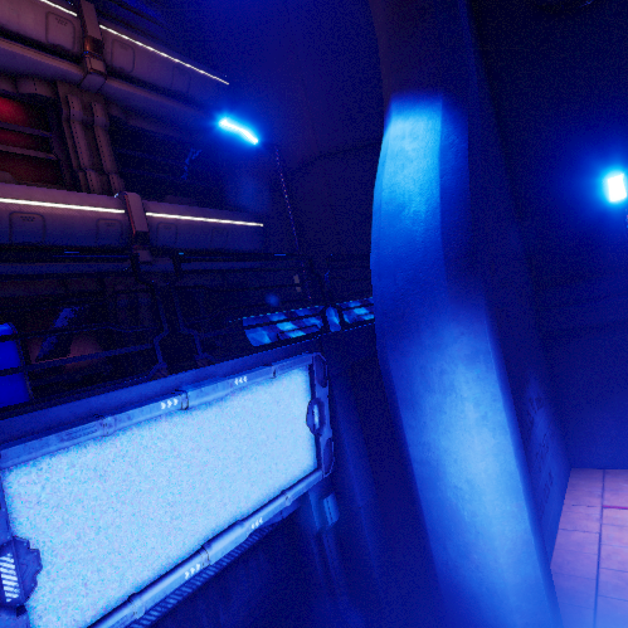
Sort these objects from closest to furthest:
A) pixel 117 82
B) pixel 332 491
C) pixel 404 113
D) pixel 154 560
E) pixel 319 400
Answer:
pixel 154 560 → pixel 319 400 → pixel 332 491 → pixel 404 113 → pixel 117 82

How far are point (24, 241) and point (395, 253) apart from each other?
23.7 ft

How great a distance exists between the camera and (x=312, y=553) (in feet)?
18.0

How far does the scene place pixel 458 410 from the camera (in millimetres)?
5156

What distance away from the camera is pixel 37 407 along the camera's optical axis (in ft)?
9.45

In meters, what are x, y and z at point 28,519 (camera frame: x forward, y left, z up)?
(2.34, 1.82, -1.31)

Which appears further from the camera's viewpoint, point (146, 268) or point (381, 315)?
point (146, 268)

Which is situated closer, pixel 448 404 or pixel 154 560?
pixel 154 560

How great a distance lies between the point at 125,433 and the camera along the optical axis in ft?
9.54

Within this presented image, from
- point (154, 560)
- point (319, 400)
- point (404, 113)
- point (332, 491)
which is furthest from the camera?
point (404, 113)

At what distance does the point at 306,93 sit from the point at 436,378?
10.00m

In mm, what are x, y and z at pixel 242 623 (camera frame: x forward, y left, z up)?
(4633, 887, -3835)

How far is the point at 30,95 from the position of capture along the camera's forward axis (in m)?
9.36

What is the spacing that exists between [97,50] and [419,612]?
1359 cm

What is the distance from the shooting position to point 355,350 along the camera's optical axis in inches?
251

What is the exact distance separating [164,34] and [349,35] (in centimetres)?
610

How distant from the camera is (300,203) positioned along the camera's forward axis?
1256 cm

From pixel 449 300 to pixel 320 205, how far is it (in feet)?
25.1

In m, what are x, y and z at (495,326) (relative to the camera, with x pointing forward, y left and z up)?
(5.56, -2.39, -0.19)

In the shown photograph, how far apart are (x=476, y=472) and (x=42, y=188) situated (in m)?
9.55

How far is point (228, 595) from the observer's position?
4567 millimetres

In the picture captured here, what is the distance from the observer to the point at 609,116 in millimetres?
9715
